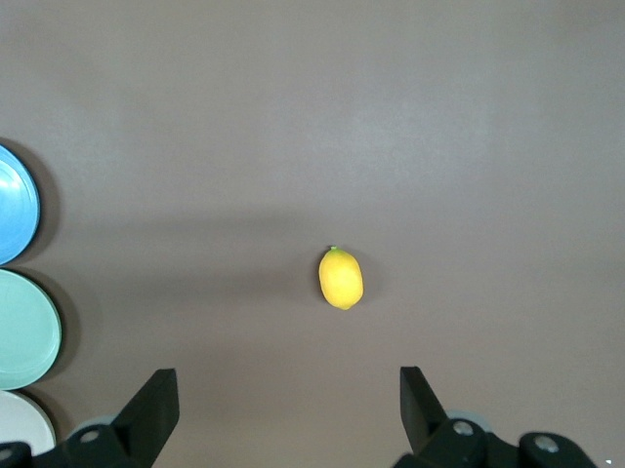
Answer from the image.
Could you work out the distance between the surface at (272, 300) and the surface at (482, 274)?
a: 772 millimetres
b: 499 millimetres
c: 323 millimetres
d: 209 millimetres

c

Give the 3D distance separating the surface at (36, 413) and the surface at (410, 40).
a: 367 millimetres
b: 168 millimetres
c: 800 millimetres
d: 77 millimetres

c

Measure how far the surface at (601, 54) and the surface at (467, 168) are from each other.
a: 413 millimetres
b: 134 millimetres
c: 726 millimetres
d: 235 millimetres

d

